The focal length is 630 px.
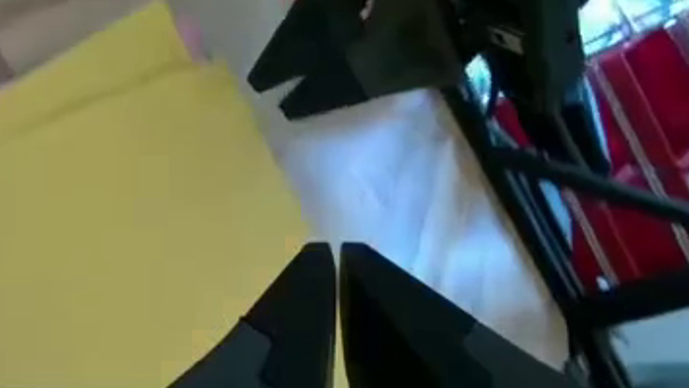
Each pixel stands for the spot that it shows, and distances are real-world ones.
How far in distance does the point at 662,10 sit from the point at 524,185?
10.098 ft

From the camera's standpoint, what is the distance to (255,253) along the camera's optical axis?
31.6cm

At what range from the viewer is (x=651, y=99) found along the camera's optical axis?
145.83 inches

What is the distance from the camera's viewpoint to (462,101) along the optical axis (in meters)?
0.788

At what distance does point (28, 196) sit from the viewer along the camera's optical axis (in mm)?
204

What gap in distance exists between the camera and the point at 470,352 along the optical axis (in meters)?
0.067

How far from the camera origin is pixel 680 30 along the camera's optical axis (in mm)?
3488

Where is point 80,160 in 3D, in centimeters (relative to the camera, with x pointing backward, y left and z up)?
(-23.2, 10.2, 1.3)

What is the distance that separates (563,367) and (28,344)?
68.3 cm

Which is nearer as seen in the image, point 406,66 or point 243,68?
point 406,66

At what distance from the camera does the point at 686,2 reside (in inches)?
134.47

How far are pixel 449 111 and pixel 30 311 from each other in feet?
2.143

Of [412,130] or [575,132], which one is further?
[575,132]

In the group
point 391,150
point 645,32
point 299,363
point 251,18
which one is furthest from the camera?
point 645,32

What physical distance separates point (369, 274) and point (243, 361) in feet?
0.095

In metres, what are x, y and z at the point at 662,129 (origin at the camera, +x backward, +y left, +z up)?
(-3.776, -1.771, 0.374)

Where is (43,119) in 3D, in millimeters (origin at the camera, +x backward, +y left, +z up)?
(-222, 113, 28)

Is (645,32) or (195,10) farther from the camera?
(645,32)

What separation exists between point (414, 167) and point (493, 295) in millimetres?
159

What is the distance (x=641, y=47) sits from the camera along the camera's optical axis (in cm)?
357.2

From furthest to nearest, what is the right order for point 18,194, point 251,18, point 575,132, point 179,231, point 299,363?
point 575,132 > point 251,18 > point 179,231 > point 18,194 > point 299,363

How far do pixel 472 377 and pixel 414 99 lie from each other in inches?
24.66

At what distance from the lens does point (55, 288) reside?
0.204 meters
